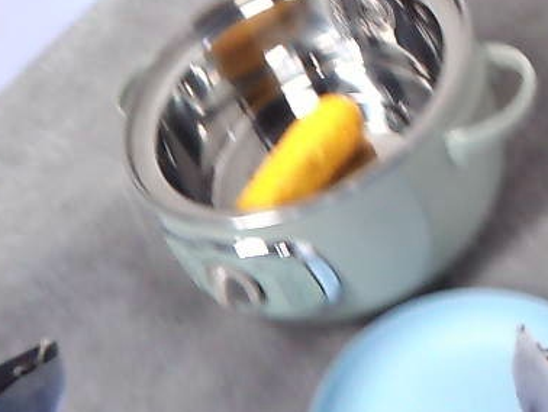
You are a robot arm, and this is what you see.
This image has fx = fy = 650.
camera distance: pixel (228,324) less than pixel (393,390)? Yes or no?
No.
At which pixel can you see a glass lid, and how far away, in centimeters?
I can't answer that: there isn't a glass lid in the photo.
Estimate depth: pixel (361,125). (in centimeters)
Somewhere near 46.8 centimetres.
